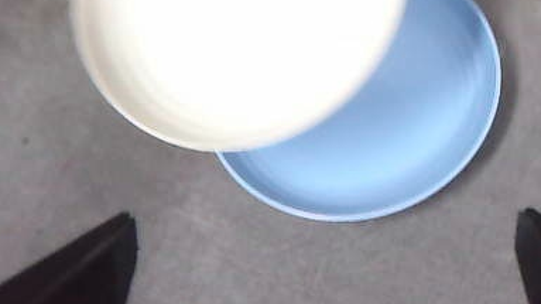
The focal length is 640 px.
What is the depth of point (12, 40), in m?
0.520
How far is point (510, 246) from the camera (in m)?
0.375
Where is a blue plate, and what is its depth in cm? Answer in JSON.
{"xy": [417, 123], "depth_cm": 42.0}
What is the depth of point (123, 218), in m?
0.119
